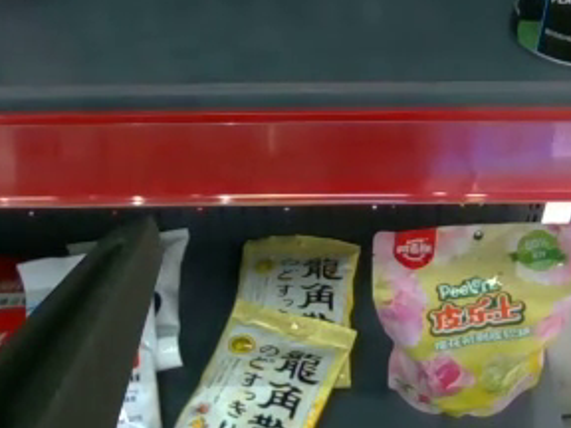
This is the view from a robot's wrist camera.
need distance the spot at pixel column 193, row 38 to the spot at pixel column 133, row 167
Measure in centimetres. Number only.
7.1
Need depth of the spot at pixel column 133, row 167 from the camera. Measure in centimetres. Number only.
28.4
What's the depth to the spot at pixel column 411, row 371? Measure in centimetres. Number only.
61.8
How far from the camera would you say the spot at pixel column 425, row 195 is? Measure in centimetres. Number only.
27.9
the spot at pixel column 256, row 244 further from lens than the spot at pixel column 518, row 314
yes
